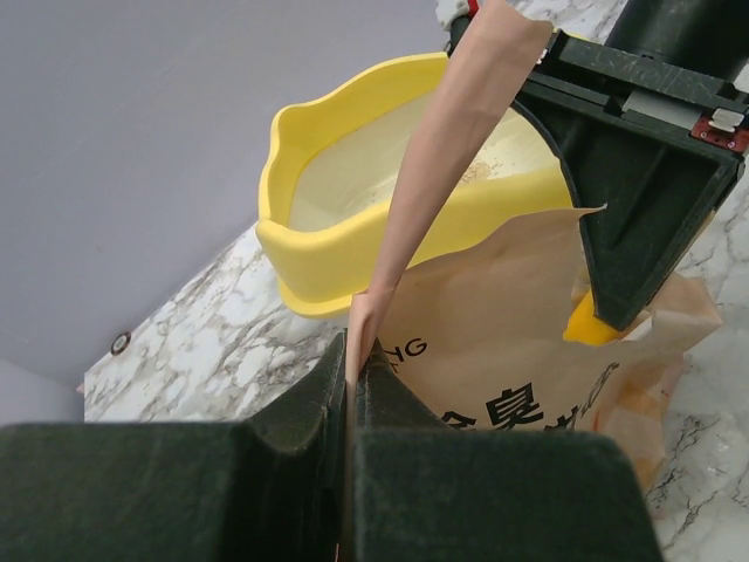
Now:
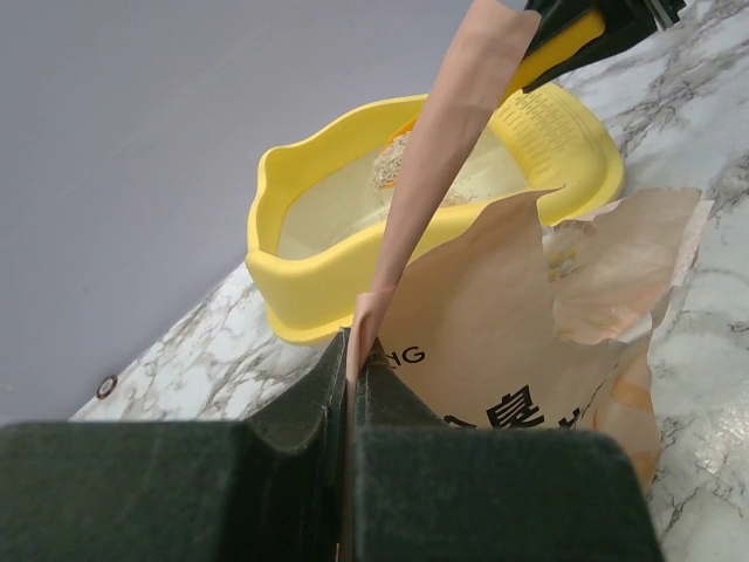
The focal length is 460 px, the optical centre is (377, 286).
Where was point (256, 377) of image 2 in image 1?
[267, 344]
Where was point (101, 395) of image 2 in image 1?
[115, 351]
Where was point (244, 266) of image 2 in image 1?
[254, 232]
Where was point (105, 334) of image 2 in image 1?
[118, 291]
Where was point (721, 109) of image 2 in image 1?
out of view
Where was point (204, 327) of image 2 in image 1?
[215, 288]
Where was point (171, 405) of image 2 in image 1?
[182, 366]
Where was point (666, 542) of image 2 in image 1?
[678, 544]
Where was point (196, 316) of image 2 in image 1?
[207, 277]
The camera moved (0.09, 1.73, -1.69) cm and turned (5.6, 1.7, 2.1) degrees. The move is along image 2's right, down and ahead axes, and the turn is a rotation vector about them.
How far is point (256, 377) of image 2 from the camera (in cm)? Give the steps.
In image 1: (267, 344)
Lens distortion: small
Corrected for the turn = (267, 344) rotated by (-5.6, -1.7, -2.1) degrees = (253, 395)
Parallax in y = 395 - 377 = 18 px
Pixels from centre = 395 - 286 = 109 px
Depth = (focal length * move down - pixels from centre * move ahead) / parallax = (460 * 1.73 - 109 * (-1.69)) / 18 = (795.8 - (-184.21)) / 18 = 980.01 / 18 = 54.4 cm
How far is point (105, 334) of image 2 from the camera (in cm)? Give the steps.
In image 1: (118, 291)
Lens distortion: small
Corrected for the turn = (118, 291) rotated by (-5.6, -1.7, -2.1) degrees = (99, 347)
Parallax in y = 347 - 334 = 13 px
Pixels from centre = 347 - 286 = 61 px
Depth = (focal length * move down - pixels from centre * move ahead) / parallax = (460 * 1.73 - 61 * (-1.69)) / 13 = (795.8 - (-103.09)) / 13 = 898.89 / 13 = 69.1 cm
